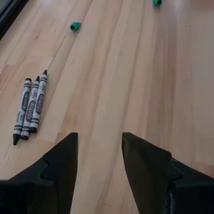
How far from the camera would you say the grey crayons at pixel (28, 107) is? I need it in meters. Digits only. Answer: 0.23
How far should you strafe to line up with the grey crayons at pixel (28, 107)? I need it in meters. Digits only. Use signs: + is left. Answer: 0.08
